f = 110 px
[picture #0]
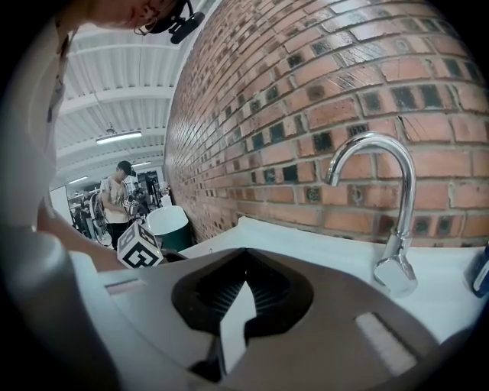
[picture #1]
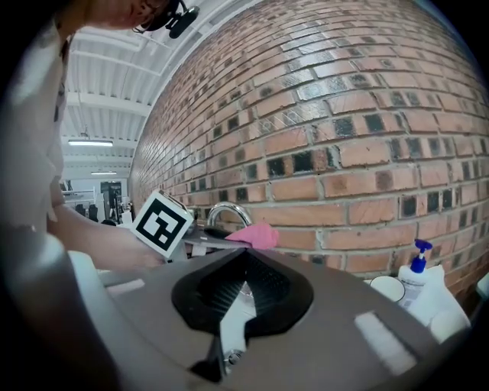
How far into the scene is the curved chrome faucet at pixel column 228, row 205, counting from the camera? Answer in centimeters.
26.7 centimetres
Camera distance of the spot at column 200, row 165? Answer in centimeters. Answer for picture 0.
81.4 centimetres
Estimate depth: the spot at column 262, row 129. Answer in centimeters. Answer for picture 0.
34.0 centimetres
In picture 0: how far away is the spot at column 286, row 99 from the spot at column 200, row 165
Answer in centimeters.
72.2 centimetres
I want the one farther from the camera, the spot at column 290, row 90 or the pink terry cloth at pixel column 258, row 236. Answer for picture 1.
the spot at column 290, row 90
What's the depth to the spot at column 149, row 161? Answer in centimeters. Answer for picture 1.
107.3 centimetres
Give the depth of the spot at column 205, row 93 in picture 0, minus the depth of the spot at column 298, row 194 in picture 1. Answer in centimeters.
29.3 centimetres
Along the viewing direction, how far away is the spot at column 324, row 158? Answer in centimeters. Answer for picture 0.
22.6 centimetres
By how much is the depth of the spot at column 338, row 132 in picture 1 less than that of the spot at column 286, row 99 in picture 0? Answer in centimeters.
5.6 centimetres
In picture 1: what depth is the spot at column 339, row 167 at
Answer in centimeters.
20.1 centimetres
